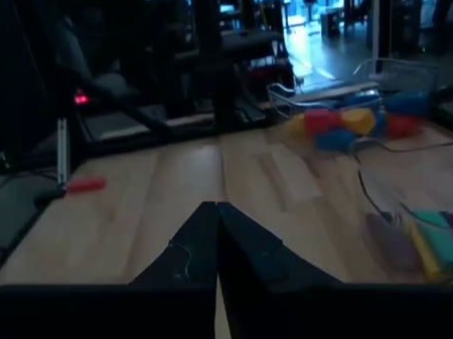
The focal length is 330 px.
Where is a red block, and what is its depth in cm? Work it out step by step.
Location: (322, 119)
Edges: (305, 122), (341, 119)
Apparent size = √((341 - 305)² + (122 - 119)²) = 36 px
Physical size ≈ 5.9 cm
Distance from the camera = focal length · physical size / apparent size = 330 · 5.9 / 36 = 54.1 cm
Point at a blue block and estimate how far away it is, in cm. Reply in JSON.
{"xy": [334, 141], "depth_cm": 56.6}
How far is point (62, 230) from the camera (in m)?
0.524
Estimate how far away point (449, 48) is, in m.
3.982
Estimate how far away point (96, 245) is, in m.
0.468
